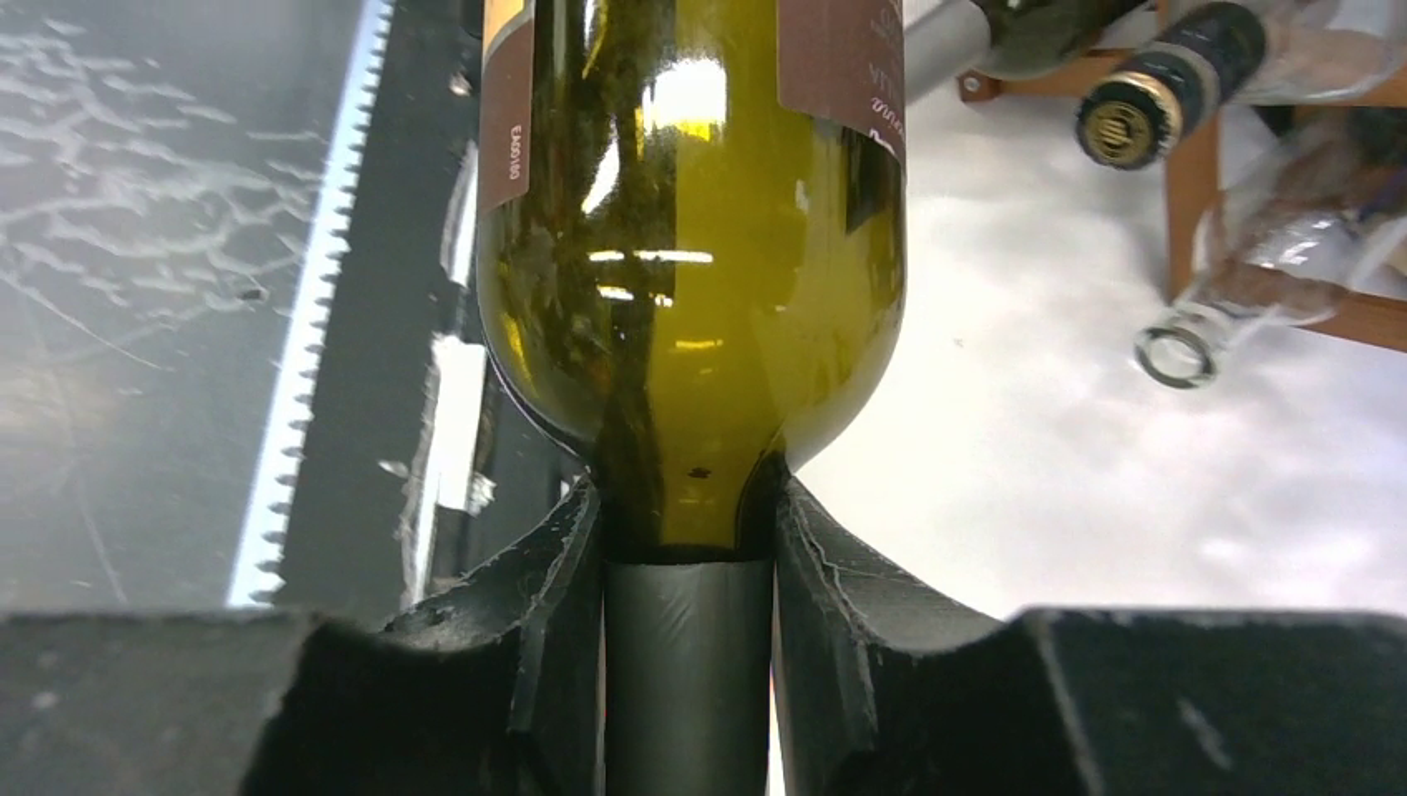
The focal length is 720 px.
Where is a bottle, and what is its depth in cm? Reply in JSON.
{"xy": [691, 264], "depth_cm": 9.8}
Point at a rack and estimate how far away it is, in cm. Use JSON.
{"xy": [1369, 322], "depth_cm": 30.2}
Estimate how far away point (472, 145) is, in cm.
33.1
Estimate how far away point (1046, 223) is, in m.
0.370
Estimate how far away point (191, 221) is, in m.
0.301
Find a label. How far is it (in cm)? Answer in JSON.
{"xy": [861, 50], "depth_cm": 10.6}
